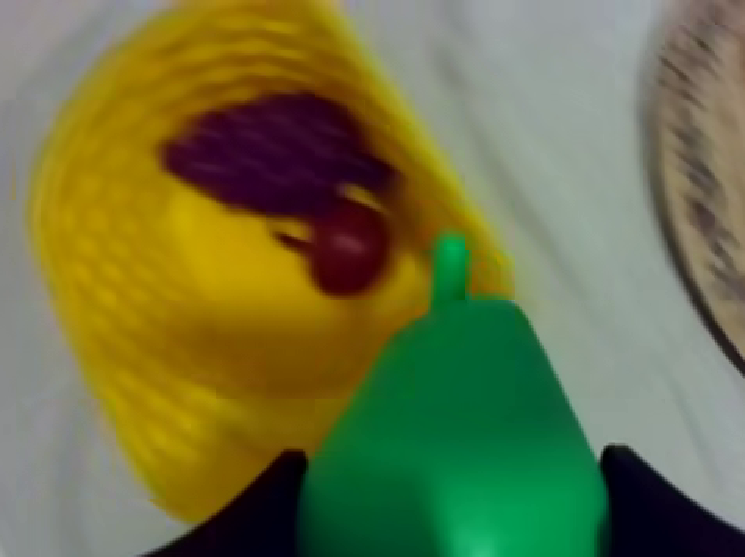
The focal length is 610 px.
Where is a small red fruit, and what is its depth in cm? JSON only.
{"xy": [349, 250], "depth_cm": 30.2}
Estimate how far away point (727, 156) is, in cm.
31.1
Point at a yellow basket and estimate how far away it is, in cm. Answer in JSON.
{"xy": [121, 312], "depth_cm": 29.5}
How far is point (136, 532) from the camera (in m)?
0.375
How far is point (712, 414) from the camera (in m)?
0.318
